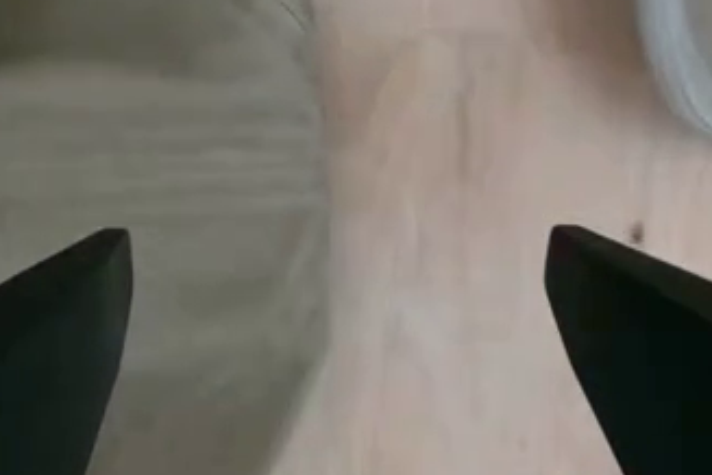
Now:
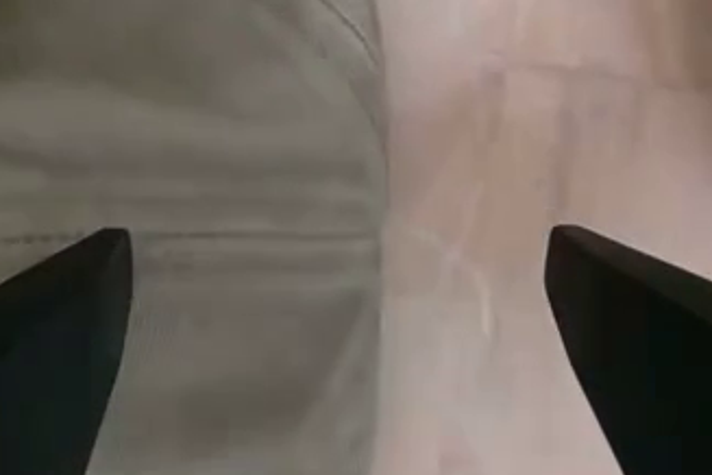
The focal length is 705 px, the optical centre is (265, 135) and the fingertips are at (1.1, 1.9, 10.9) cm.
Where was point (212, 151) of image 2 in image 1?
[194, 103]
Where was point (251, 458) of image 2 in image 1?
[234, 329]
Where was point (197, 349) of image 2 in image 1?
[189, 252]
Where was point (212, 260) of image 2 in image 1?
[198, 183]
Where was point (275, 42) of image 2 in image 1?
[234, 23]
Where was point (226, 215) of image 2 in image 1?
[206, 150]
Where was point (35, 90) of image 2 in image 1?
[60, 66]
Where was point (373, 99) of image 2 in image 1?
[309, 62]
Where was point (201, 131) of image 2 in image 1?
[185, 89]
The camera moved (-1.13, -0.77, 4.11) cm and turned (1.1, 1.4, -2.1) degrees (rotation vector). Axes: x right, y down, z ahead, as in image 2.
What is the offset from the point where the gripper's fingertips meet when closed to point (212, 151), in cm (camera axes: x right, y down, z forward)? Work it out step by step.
Match in image 1: (194, 103)
Lens distortion: small
Without the rotation = (194, 103) rotated by (-1.1, -1.4, 2.1) degrees = (178, 114)
Disparity in y = 114 - 151 = -37 px
Pixels from centre = 114 - 135 = -21 px
Depth = (focal length * move down - pixels from centre * move ahead) / disparity = (705 * (-0.77) - (-21) * 4.11) / (-37) = (-542.85 - (-86.31)) / (-37) = -456.54 / (-37) = 12.3 cm
Right of the camera = (x - centre x) * depth / focal length = (212 - 265) * 12.3 / 705 = -0.9 cm
Down from the camera = (y - centre y) * depth / focal length = (151 - 135) * 12.3 / 705 = 0.3 cm
From the fingertips = (right, down, depth) - fingertips = (-0.9, 0.3, 12.3) - (1.1, 1.9, 10.9) = (-2.0, -1.6, 1.4) cm
If I closed now, would that point be between the fingertips? no
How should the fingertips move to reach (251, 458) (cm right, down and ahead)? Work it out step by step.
Match in image 1: (234, 329)
Lens distortion: small
Without the rotation = (234, 329) rotated by (-1.1, -1.4, 2.1) degrees = (209, 342)
Disparity in y = 342 - 458 = -116 px
Pixels from centre = 342 - 135 = 207 px
Depth = (focal length * move down - pixels from centre * move ahead) / disparity = (705 * (-0.77) - 207 * 4.11) / (-116) = (-542.85 - 850.77) / (-116) = -1393.62 / (-116) = 12.0 cm
Right of the camera = (x - centre x) * depth / focal length = (251 - 265) * 12.0 / 705 = -0.2 cm
Down from the camera = (y - centre y) * depth / focal length = (458 - 135) * 12.0 / 705 = 5.5 cm
From the fingertips = (right, down, depth) - fingertips = (-0.2, 5.5, 12.0) - (1.1, 1.9, 10.9) = (-1.3, 3.6, 1.1) cm
If I closed now, would that point be between the fingertips? no
